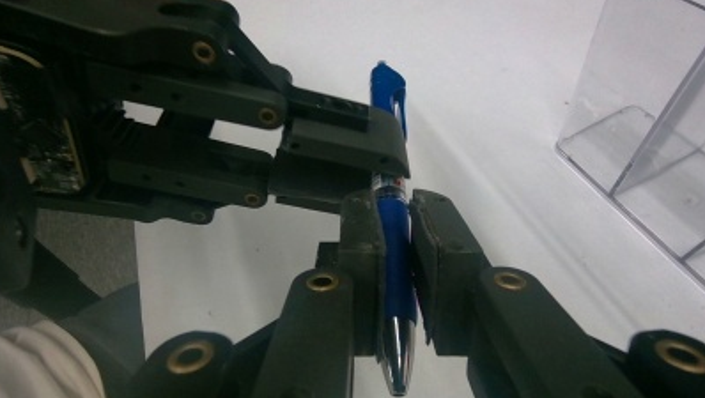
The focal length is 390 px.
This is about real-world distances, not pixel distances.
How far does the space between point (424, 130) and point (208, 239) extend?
14.9cm

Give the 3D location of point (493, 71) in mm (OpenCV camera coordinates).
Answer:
(96, -87, 259)

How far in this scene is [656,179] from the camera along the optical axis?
6.30 inches

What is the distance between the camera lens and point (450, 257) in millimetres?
73

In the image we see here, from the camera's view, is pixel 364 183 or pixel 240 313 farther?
pixel 240 313

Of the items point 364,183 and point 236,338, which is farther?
point 236,338

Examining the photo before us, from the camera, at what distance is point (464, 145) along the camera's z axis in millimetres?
231

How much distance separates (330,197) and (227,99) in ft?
0.154

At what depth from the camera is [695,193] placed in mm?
146

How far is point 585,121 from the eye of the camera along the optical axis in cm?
18.3

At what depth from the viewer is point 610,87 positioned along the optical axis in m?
0.160

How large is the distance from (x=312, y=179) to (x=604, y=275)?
0.144m

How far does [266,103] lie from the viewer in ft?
0.352

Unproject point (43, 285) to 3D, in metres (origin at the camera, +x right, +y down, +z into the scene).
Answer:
(-0.234, 0.066, 0.293)

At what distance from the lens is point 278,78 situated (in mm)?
115

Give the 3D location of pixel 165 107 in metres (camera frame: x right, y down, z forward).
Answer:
(-0.051, -0.025, 0.107)

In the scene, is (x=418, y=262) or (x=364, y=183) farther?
(x=364, y=183)

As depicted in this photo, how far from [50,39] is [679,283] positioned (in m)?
0.240

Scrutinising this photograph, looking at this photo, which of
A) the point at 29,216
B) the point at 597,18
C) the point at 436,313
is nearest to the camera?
the point at 436,313

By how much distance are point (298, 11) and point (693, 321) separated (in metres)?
0.345

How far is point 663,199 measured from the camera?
0.162 m

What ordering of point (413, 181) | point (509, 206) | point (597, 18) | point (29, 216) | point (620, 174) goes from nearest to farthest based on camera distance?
point (29, 216), point (620, 174), point (509, 206), point (413, 181), point (597, 18)

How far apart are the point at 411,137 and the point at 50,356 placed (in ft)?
0.799
